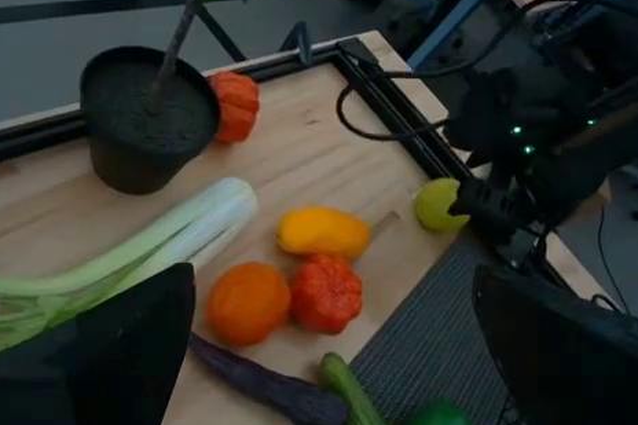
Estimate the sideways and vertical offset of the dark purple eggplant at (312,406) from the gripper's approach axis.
Right 0.1 inches / down 9.3 inches.
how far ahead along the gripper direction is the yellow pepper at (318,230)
13.3 inches.
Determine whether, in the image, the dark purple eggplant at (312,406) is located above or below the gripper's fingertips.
Below.
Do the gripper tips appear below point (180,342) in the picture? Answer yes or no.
No.
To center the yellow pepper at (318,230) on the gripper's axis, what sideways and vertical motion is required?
Right 0.4 inches / down 5.0 inches.
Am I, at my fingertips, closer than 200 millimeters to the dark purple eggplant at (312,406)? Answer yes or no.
No
